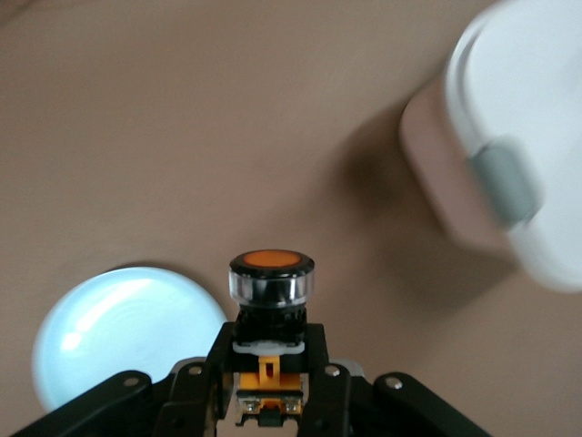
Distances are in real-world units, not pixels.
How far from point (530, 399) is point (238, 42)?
563mm

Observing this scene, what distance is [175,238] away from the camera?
1.223 feet

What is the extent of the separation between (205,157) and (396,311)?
11.08 inches

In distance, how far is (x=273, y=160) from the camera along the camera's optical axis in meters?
0.387

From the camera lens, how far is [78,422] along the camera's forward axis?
0.090 metres

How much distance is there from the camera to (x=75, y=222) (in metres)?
0.356

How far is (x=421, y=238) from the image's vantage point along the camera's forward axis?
0.420 metres

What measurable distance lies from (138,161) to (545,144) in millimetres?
367

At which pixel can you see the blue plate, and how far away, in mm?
(122, 332), 357 mm

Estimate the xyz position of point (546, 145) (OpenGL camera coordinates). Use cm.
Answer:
(19.3, 5.9, -26.8)

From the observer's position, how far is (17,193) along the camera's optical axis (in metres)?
0.346

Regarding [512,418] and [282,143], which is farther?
[512,418]

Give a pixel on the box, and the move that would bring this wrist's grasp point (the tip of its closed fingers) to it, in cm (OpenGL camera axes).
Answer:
[509,137], offset (17.2, 12.6, -9.7)

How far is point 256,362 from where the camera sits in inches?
5.20

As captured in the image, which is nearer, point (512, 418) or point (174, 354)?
point (174, 354)

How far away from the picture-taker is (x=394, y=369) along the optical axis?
1.375 ft

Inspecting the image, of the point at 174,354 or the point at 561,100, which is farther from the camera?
the point at 174,354

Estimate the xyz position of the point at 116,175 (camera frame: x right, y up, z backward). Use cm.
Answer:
(-18.2, 4.9, -36.1)

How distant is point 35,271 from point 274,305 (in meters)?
0.336
